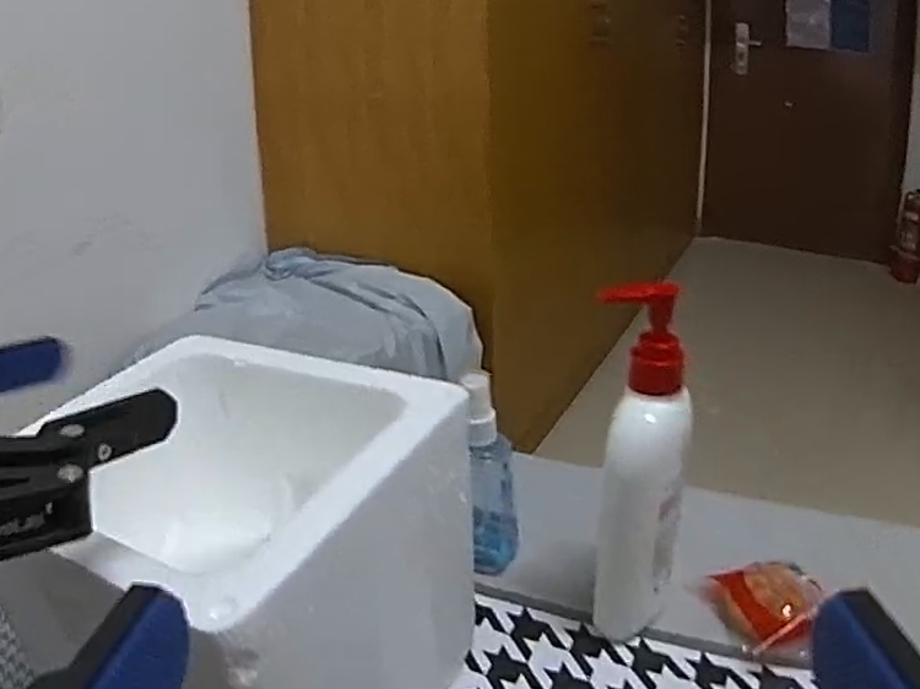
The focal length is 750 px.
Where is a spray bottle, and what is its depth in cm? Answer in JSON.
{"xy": [643, 479], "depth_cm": 36.0}
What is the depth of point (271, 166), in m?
1.645
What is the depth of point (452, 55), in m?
1.357
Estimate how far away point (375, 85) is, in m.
1.450
